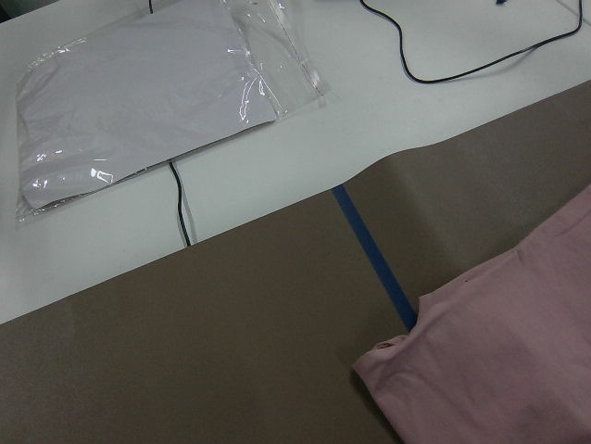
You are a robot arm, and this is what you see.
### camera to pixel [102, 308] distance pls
Approximately 333 millimeters

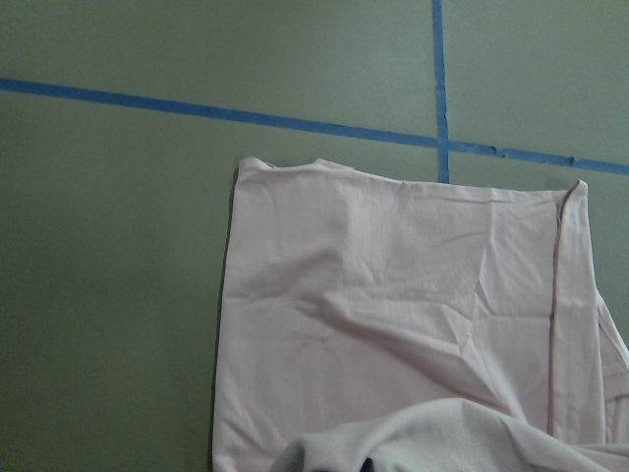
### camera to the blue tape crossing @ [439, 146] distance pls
Approximately 400 millimeters

